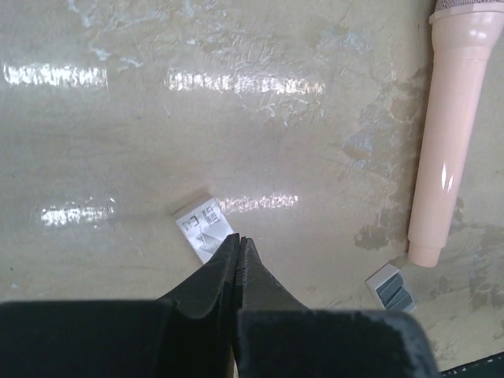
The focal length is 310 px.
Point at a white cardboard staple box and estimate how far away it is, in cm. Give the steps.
Pixel: (201, 222)
Edges: (188, 239), (224, 215)
Apparent size = sqrt((224 - 188)^2 + (239 - 215)^2) = 43 px
Physical size: about 2.9 cm
Depth = focal length * physical size / apparent size = 310 * 2.9 / 43 = 20.9 cm
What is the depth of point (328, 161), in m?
0.244
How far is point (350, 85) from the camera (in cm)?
23.4
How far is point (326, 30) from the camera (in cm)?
21.9
